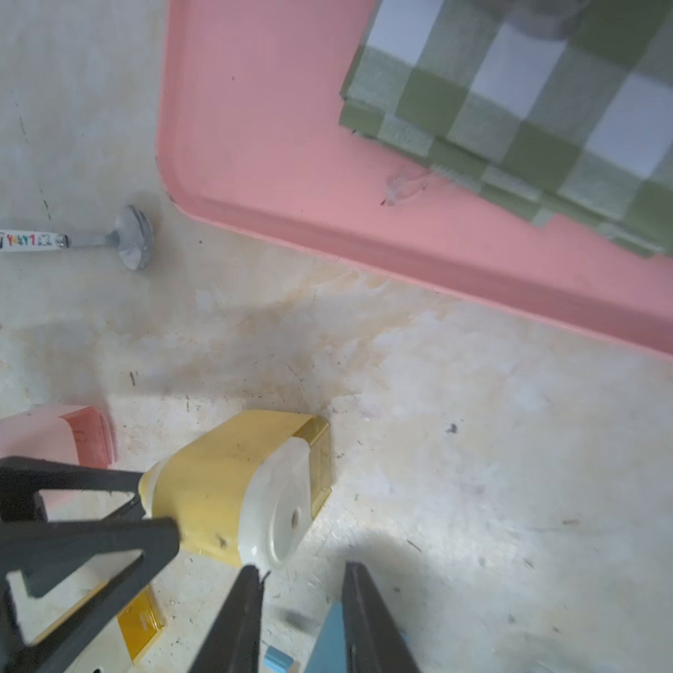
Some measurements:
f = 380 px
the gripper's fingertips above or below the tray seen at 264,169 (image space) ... below
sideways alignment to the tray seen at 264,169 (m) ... 0.024 to the left
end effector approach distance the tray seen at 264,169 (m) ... 0.162
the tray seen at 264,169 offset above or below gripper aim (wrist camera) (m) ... 0.078 up
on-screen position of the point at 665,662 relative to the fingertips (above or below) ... below
